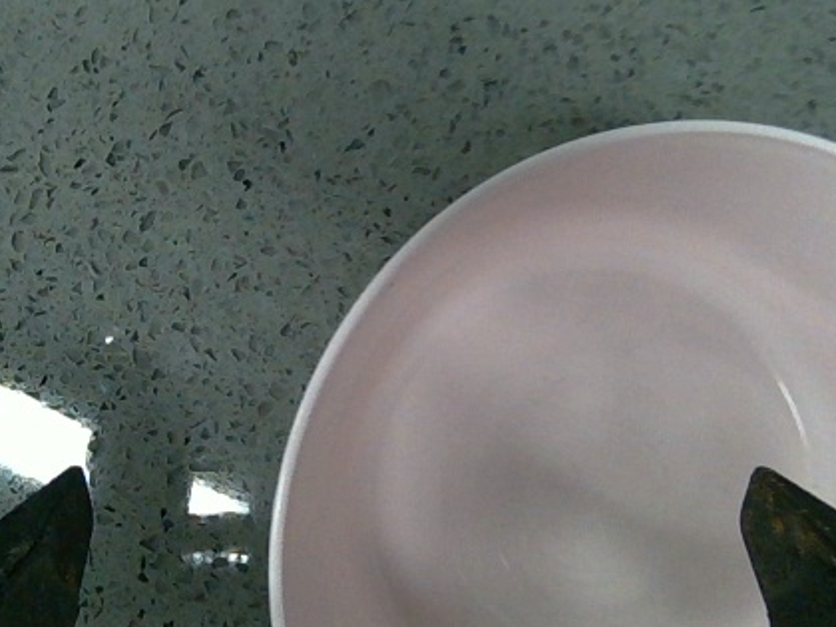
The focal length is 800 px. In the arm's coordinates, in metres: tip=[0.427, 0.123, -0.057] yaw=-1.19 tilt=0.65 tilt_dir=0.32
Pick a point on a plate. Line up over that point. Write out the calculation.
Plate: at (665, 309)
Spot straight below the gripper: (370, 465)
Offset right in the picture: about 0.056 m
Offset up in the picture: about 0.029 m
Picture right, in the arm's axes = (cos(yaw), sin(yaw)) = (cos(-1.19), sin(-1.19)) = (0.372, -0.928)
Picture up, in the arm's axes = (-sin(yaw), cos(yaw)) = (0.928, 0.372)
Move = offset right * picture right + offset up * picture up = 0.056 * (0.372, -0.928) + 0.029 * (0.928, 0.372) = (0.048, -0.041) m
New position = tip + move = (0.427, 0.123) + (0.048, -0.041) = (0.475, 0.082) m
Distance to move = sqrt(0.048^2 + (-0.041)^2) = 0.063 m
Lined up before moving (within 0.02 m)? 0.063 >= 0.02, so no
